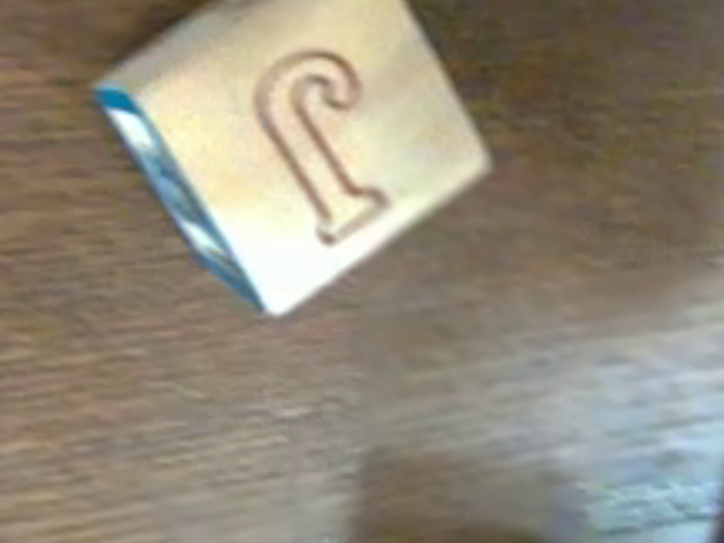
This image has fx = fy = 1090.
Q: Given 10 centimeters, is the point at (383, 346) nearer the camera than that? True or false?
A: False
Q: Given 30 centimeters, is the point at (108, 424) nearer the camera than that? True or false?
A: True
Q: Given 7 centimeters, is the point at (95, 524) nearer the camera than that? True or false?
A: False
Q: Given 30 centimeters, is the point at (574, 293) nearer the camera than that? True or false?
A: True
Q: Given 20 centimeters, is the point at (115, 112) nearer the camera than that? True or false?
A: True
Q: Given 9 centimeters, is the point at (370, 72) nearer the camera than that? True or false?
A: False
